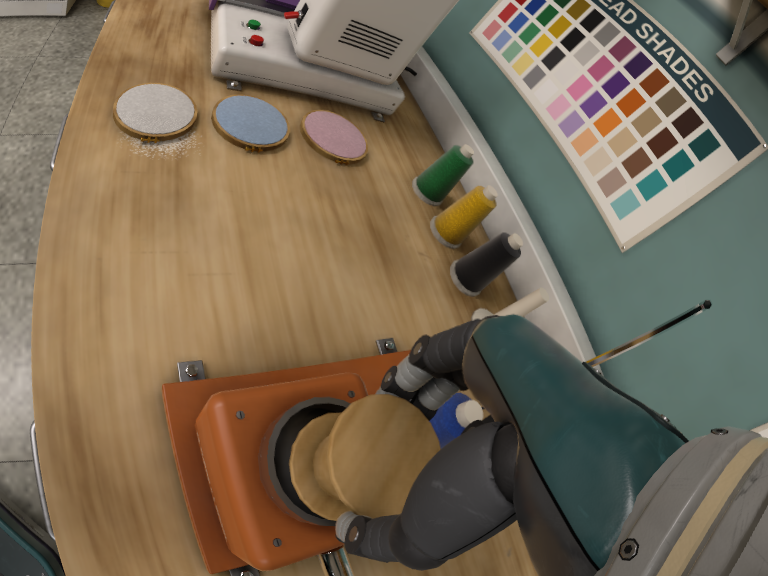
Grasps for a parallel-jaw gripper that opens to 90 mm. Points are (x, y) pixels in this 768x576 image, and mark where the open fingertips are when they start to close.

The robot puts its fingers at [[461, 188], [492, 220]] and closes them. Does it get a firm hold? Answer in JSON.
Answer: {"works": true}

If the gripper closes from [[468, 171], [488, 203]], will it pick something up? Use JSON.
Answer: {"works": false, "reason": "misses"}

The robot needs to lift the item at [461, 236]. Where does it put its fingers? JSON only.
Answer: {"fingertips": [[467, 187], [488, 221]]}

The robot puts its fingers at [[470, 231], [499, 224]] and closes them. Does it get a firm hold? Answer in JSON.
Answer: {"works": false, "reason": "misses"}

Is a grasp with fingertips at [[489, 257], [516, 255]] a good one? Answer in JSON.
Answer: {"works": true}

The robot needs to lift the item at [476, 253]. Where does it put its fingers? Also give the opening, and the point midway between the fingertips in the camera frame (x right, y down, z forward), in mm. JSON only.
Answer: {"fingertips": [[489, 232], [512, 270]], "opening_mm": 64, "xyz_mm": [165, -51, 533]}

